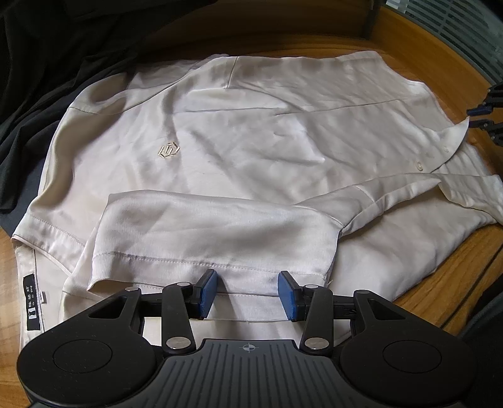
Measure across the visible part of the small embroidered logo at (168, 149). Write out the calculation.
Physical span ~ 2.3 cm
Edge pixels: (157, 154), (179, 146)
Span in pixels = sqrt((179 - 157)**2 + (154 - 146)**2) = 23 px
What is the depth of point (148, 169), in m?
0.204
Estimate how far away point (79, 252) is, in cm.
16.2
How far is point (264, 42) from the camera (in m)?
0.354
